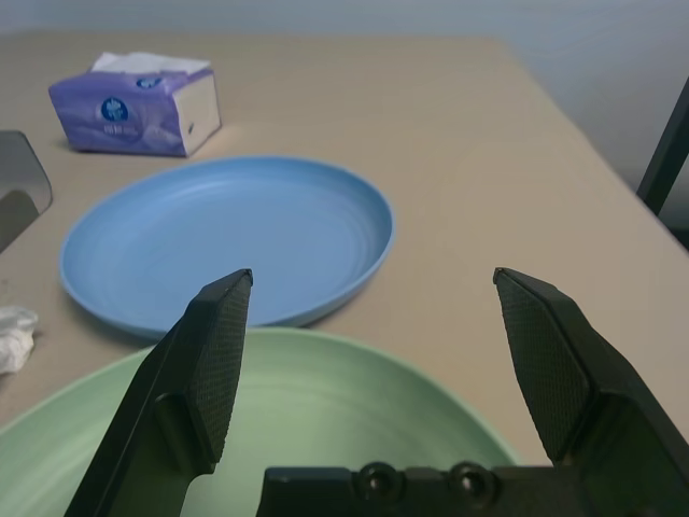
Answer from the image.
- The point at column 411, row 155 is how far from the camera? Roughly is fine. Say it as you would aloud.
- forty-one centimetres
- Compare the depth of the point at column 550, row 371 and the point at column 310, row 458. Which is farther?
- the point at column 310, row 458
- Which of the point at column 251, row 70 or the point at column 207, row 369 is the shorter distance from the camera?
- the point at column 207, row 369
- Check whether the distance from the camera to the point at column 235, row 298 is below 20 centimetres.
- yes
